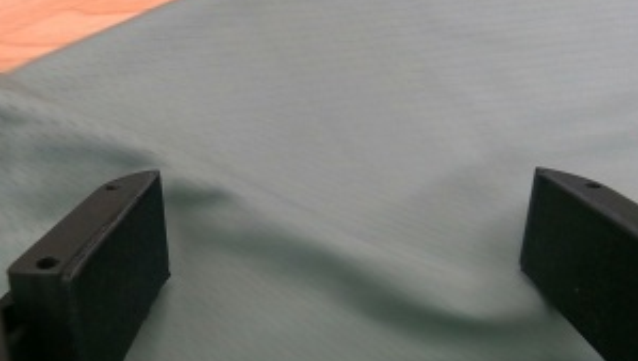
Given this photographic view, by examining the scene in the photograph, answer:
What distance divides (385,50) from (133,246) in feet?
0.263

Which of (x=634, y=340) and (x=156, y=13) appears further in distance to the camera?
(x=156, y=13)

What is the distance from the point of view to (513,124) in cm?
11.5

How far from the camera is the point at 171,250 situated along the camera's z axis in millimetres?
98

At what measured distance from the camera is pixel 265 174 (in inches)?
4.35

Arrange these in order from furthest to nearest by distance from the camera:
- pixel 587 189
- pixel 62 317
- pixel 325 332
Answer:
pixel 325 332, pixel 587 189, pixel 62 317

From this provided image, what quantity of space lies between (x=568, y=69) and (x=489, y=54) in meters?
0.020

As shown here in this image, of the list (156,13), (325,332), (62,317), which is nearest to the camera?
(62,317)

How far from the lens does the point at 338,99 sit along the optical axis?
0.383 ft

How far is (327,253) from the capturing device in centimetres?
10.6

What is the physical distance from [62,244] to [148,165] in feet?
0.114

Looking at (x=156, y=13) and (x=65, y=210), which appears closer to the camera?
(x=65, y=210)

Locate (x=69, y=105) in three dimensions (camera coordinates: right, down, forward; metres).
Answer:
(-0.059, -0.018, 0.107)

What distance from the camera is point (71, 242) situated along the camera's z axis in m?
0.066

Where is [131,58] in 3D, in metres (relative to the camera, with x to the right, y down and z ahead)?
(-0.050, -0.033, 0.121)

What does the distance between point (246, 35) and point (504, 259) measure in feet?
0.276

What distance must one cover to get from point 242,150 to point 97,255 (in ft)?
0.171

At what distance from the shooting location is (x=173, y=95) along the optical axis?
117 millimetres

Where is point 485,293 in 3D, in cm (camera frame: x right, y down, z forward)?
(3.2, 2.2, 9.1)

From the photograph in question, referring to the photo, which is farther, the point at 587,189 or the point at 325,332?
the point at 325,332

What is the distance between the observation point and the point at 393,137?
0.372 feet

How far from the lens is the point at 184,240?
0.320 ft

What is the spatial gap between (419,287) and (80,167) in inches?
3.10
